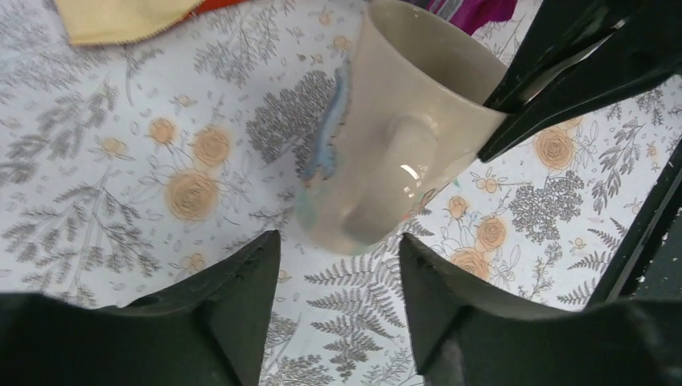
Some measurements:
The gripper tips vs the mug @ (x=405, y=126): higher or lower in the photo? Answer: lower
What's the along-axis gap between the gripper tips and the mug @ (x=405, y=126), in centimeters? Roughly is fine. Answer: around 3 cm
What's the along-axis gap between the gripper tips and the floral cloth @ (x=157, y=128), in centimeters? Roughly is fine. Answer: around 13 cm
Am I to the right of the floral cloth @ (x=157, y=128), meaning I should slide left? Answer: yes
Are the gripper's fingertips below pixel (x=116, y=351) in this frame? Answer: no
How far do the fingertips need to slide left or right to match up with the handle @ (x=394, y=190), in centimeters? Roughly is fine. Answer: right 2 cm
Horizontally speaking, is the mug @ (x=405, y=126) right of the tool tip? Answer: yes
